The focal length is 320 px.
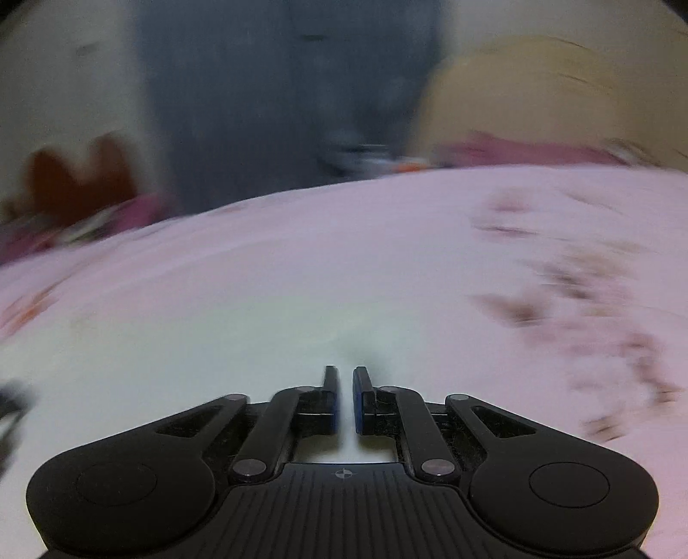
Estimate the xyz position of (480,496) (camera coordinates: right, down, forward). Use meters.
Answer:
(0.025, 0.036, 0.046)

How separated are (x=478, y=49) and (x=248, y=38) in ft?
3.245

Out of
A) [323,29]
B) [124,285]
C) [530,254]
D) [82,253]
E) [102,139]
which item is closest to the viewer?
[530,254]

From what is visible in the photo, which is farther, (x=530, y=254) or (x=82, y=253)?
(x=82, y=253)

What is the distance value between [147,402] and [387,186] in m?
0.312

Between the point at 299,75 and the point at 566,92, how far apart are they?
1.319 meters

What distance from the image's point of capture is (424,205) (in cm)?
30.5

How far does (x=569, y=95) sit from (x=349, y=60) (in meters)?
1.129

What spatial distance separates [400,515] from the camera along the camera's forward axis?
0.149 feet

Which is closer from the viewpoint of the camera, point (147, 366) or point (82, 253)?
point (147, 366)

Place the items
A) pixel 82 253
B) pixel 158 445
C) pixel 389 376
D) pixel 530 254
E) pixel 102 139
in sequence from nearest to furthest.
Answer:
pixel 158 445 → pixel 389 376 → pixel 530 254 → pixel 82 253 → pixel 102 139

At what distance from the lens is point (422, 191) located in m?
0.327

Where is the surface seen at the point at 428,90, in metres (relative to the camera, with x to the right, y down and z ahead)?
(0.367, -0.898, 1.146)

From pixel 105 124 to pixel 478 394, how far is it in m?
1.803

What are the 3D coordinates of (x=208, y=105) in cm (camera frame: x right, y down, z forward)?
(-58.0, -82.6, 110.8)

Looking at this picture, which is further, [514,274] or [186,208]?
[186,208]

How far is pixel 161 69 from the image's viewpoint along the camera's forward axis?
951mm

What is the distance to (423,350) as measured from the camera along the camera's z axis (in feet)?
0.598

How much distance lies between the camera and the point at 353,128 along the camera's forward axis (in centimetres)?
126.3

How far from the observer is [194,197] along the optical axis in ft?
4.497

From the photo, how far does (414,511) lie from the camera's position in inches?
1.82

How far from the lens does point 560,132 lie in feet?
3.990

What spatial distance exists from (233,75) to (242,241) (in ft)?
3.976
